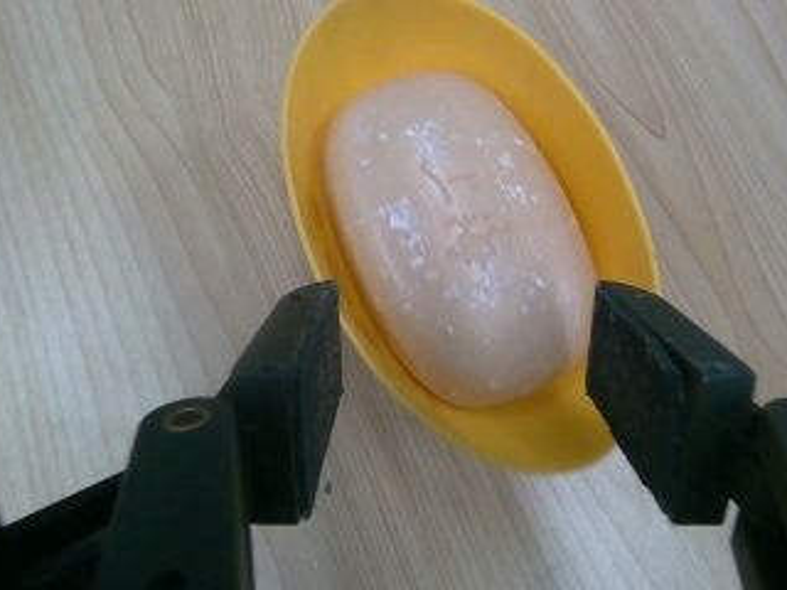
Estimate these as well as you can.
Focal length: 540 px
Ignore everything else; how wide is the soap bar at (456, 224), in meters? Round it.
0.06 m
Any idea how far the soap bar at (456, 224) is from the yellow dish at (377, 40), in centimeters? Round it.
6 cm
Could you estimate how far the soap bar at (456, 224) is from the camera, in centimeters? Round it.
13 cm
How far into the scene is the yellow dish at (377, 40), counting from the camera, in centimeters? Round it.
15 cm
